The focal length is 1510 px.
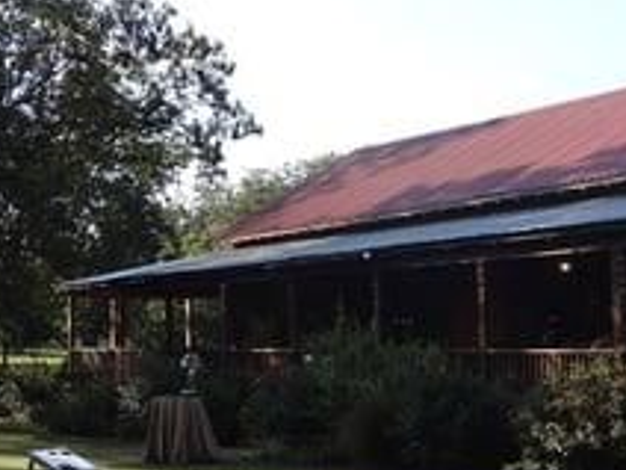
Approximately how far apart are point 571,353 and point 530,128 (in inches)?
488

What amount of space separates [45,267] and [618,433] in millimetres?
29083

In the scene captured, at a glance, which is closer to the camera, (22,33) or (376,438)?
(376,438)

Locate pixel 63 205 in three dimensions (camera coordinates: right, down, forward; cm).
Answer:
(-686, -81, 4126)

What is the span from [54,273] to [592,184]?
2184cm

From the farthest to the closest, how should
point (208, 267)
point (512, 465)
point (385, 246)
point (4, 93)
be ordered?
1. point (4, 93)
2. point (208, 267)
3. point (385, 246)
4. point (512, 465)

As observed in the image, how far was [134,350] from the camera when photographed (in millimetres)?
32074

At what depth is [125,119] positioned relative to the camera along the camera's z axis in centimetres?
4039

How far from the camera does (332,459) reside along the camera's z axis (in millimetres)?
22600

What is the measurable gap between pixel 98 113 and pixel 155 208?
15.2ft

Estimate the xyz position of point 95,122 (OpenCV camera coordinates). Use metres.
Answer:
(-5.77, -2.98, 39.88)

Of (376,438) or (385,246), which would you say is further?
(385,246)

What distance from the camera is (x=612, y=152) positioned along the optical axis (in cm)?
2820

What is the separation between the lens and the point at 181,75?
41.9 meters

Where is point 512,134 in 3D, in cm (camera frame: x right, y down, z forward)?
(442, -224, 3395)

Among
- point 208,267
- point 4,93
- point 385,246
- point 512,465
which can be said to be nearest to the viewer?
point 512,465

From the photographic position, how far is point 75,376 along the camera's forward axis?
32484 mm

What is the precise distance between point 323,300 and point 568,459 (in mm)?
16749

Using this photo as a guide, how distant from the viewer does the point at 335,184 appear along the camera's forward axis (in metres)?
38.1

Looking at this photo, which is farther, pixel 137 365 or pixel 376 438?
pixel 137 365

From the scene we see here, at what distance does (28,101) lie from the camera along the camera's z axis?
1587 inches

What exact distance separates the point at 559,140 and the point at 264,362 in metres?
7.58

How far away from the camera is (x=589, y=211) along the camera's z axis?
939 inches
